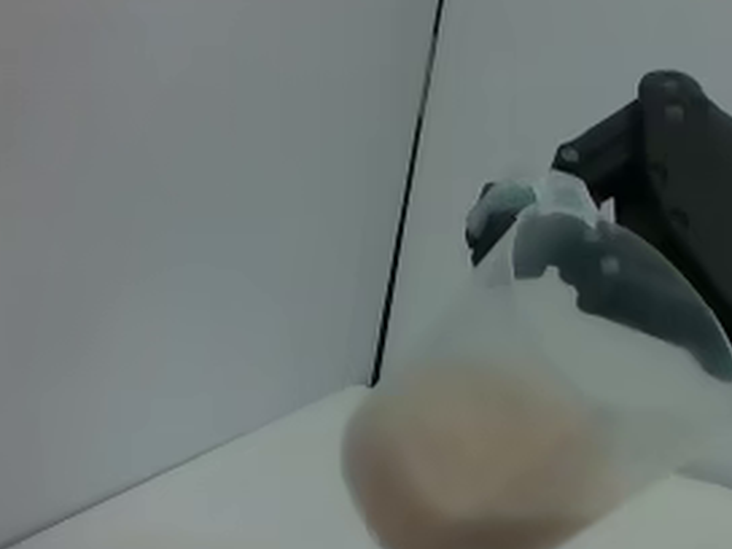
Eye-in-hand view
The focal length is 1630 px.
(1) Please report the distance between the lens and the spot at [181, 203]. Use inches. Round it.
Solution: 28in
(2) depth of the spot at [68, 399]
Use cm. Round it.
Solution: 67cm
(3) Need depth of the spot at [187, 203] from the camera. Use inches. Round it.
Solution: 28in
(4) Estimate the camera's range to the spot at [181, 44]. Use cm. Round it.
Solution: 68cm
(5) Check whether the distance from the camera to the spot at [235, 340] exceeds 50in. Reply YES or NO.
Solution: NO
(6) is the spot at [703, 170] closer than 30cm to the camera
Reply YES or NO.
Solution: NO
